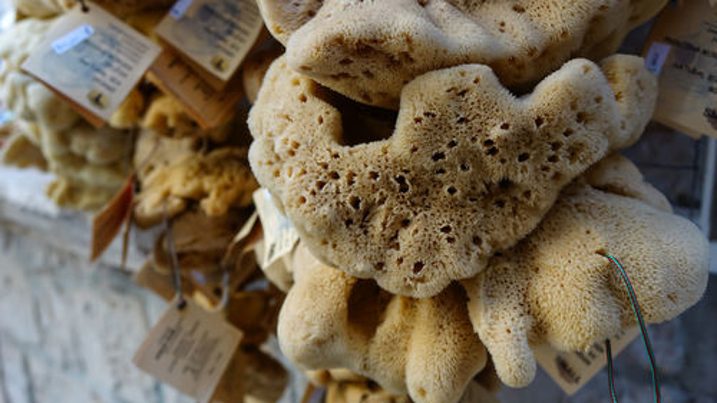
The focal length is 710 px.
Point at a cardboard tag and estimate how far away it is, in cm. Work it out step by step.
Pixel: (188, 350)
Edges: (134, 360), (240, 339)
Span in pixels = √((240 − 134)² + (360 − 339)²) = 108 px
Real span ≈ 6.9 cm
Depth = focal length × real span / span in pixels = 710 × 6.9 / 108 = 45.4 cm
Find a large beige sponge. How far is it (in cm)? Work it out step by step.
Pixel: (439, 165)
Edges: (276, 200), (648, 119)
Span in pixels = √((648 − 276)² + (200 − 119)²) = 381 px
Real span ≈ 15.8 cm
Depth = focal length × real span / span in pixels = 710 × 15.8 / 381 = 29.4 cm
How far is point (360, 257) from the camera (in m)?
0.298
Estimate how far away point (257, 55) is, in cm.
41.4
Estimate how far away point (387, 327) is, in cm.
33.3
